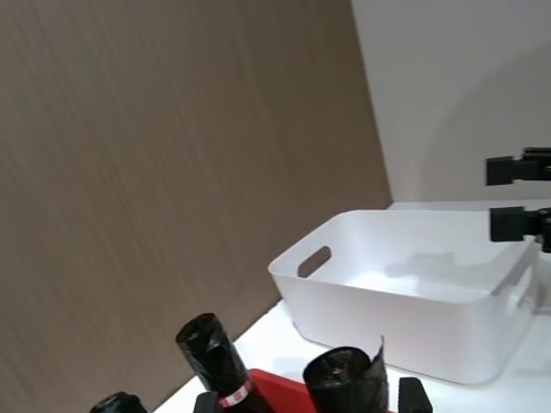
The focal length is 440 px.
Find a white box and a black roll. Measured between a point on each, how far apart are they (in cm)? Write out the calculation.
White box: pixel (419, 278), depth ≈ 66.3 cm
Black roll: pixel (206, 345), depth ≈ 38.7 cm
Gap across the image ≈ 27.1 cm
Depth gap = 66.3 − 38.7 = 27.6 cm
Total distance = √(gap across the image² + depth gap²) = √(27.1² + 27.6²) = 38.7 cm
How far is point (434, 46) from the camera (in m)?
0.761
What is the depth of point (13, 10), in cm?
43.3
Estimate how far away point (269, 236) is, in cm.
71.6
